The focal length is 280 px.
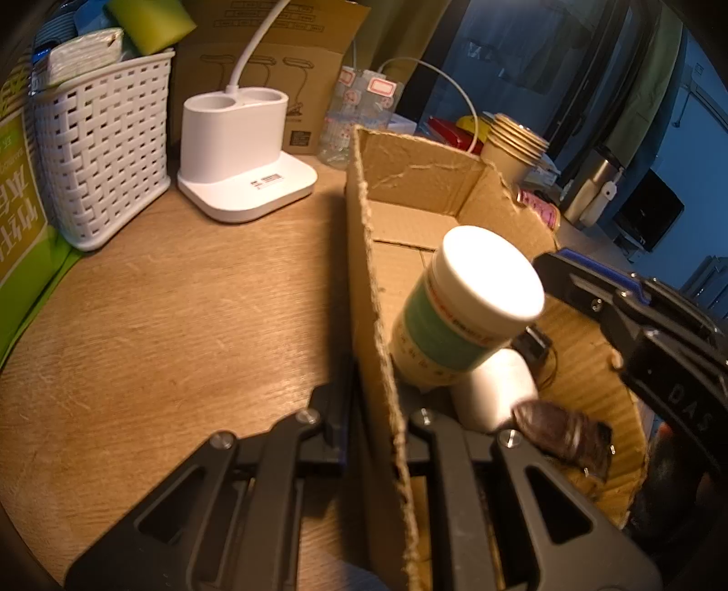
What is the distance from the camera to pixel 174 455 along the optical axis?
84mm

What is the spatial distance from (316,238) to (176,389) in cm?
13.1

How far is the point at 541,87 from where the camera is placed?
1.097 meters

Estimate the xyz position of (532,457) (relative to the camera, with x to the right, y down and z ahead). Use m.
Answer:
(0.047, 0.045, 0.056)

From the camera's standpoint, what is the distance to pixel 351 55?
0.264m

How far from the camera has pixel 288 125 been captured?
23.7 centimetres

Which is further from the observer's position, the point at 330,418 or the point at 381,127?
the point at 381,127

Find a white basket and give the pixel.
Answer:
(104, 149)

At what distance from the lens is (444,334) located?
3.43 inches

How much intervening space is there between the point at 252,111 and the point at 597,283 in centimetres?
23.1

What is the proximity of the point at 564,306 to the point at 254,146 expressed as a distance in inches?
9.63

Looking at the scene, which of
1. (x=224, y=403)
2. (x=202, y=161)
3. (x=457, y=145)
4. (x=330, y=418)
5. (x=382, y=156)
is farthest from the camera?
(x=457, y=145)

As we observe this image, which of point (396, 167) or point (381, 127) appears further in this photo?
point (381, 127)

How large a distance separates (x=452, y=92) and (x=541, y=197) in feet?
6.839

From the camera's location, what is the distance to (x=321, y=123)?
0.249m

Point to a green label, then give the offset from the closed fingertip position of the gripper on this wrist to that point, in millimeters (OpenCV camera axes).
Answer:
[441, 332], offset (26, -22, -43)

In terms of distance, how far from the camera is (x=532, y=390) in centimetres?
12.2

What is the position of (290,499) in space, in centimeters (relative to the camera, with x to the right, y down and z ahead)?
(-1.6, 4.7, 4.9)

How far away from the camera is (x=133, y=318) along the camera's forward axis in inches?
4.43
